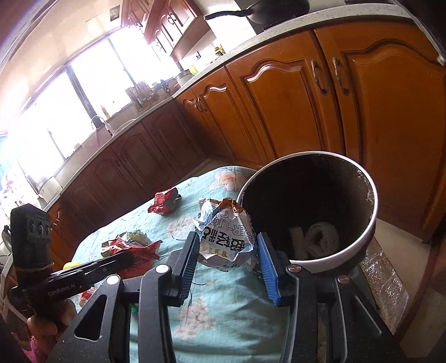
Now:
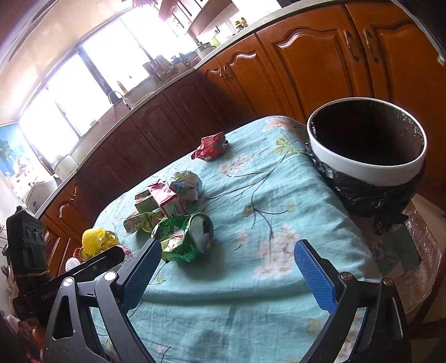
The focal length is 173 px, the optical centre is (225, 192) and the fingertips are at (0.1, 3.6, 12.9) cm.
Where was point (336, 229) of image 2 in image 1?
[239, 310]
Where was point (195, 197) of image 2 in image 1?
[144, 256]
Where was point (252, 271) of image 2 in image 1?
[173, 328]
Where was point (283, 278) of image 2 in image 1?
[187, 340]
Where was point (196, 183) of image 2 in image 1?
[145, 243]
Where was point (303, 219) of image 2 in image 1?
[215, 295]
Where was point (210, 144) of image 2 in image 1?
[161, 202]
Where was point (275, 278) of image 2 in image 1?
[183, 338]
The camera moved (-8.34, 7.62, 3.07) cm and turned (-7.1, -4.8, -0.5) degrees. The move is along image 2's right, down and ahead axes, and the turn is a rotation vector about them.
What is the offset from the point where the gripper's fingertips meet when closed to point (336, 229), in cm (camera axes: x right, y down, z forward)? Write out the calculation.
In image 1: (239, 310)
Lens distortion: too large to triangulate
Depth by eye ≈ 14.5 cm
Right of the camera ≈ 11.2 cm
Down from the camera ≈ 3.8 cm
Offset = (right, down, depth) - fingertips = (11.2, 3.8, 14.5) - (0.1, 3.6, 12.9) = (11.1, 0.2, 1.6) cm
Between the fingers? no
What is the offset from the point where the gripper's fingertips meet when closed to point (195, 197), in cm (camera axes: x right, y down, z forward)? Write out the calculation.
In image 1: (144, 256)
Lens distortion: too large to triangulate
Depth by eye ≈ 28.8 cm
Right of the camera ≈ -5.2 cm
Down from the camera ≈ 0.9 cm
Offset = (right, down, depth) - fingertips = (-5.2, 0.9, 28.8) - (0.1, 3.6, 12.9) = (-5.3, -2.7, 15.9) cm
Between the fingers? no
